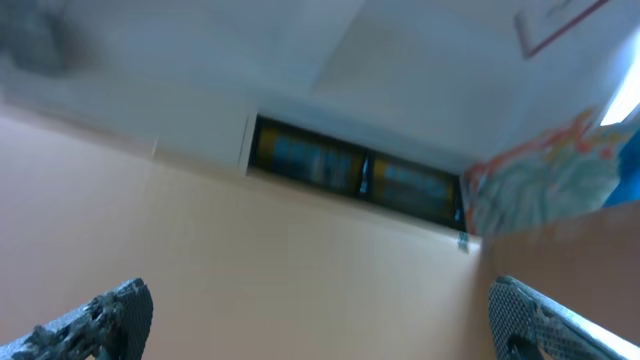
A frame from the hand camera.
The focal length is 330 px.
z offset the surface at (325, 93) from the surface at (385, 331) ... 1.38 metres
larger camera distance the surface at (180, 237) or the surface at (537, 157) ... The surface at (537, 157)
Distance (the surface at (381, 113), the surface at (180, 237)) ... 1.85 metres
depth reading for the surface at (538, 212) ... 2.16 metres
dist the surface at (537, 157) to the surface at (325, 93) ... 1.54 metres
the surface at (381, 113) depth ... 2.30 metres
